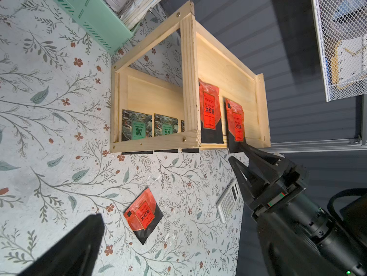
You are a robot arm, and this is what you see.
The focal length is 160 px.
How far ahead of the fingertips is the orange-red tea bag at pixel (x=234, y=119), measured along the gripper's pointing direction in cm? 21.1 centimetres.
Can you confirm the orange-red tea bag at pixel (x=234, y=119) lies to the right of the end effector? Yes.
